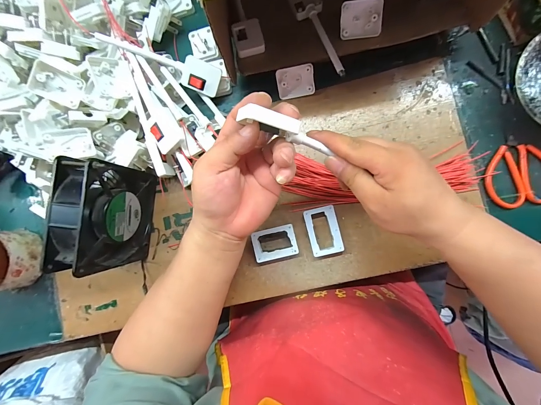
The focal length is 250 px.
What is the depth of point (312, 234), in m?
0.320
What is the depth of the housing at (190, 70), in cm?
32.3
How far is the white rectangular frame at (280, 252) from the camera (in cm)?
33.2
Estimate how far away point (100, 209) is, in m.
0.279
